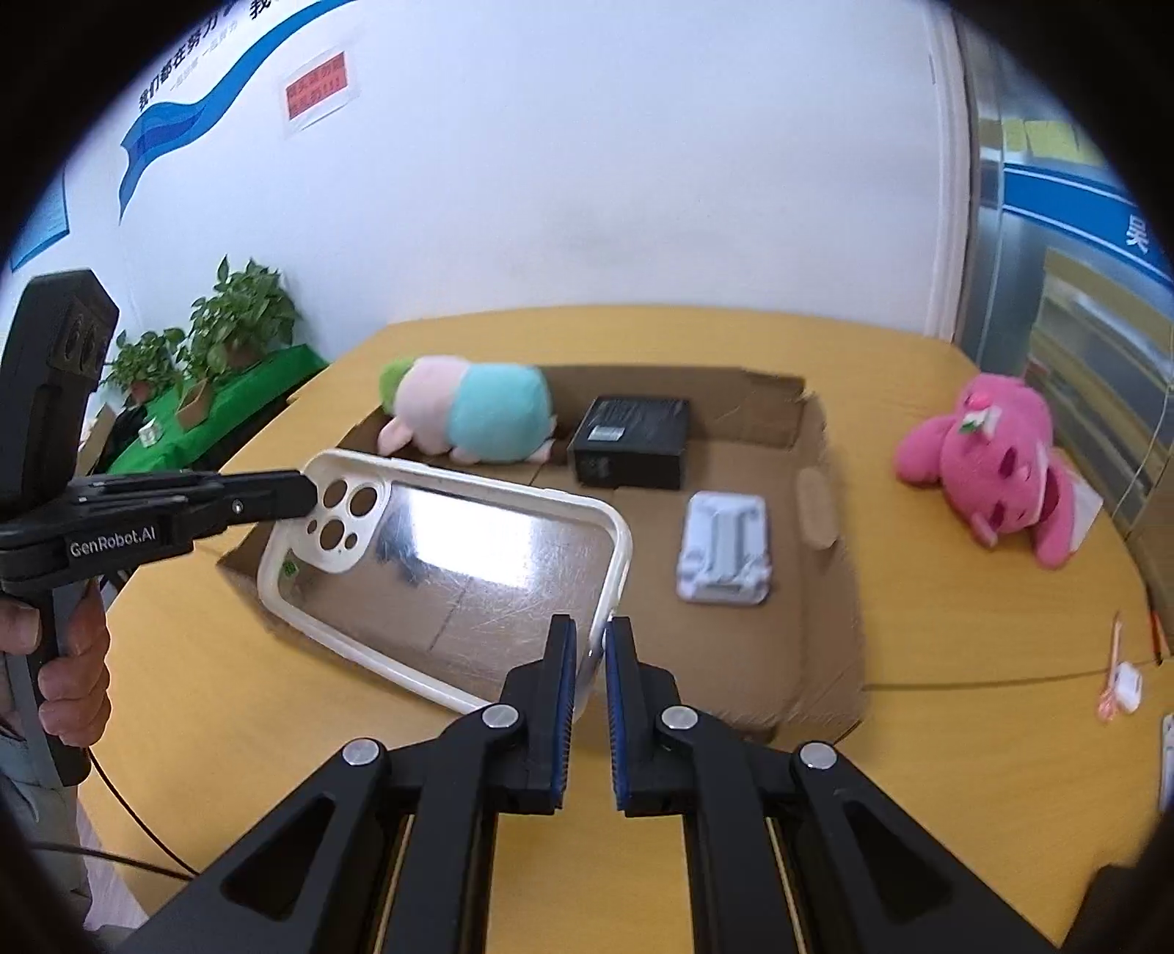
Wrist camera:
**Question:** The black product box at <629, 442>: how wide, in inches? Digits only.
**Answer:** 4.0

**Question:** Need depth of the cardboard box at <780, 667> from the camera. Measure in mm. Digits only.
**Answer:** 265

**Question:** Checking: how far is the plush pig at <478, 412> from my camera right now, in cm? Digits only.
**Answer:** 41.1

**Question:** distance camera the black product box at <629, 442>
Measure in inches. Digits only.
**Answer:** 15.4

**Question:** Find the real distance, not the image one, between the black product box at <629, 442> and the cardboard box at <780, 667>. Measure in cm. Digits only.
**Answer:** 22.5

